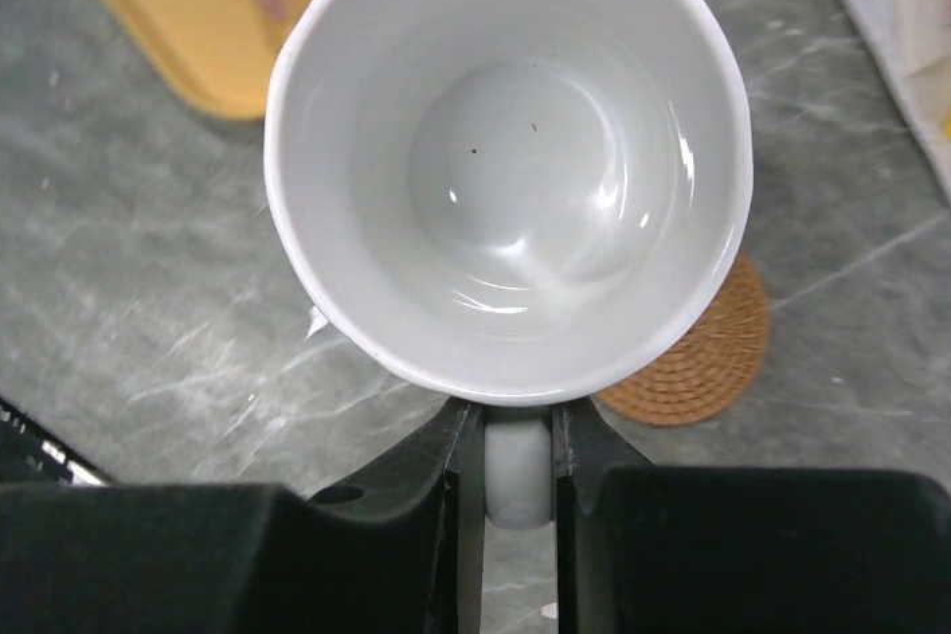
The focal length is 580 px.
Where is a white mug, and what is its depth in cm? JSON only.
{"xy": [508, 133], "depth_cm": 13.6}
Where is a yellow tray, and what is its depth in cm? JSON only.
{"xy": [208, 38], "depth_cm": 25.0}
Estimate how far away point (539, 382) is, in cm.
11.3
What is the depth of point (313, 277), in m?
0.106
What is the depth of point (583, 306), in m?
0.132
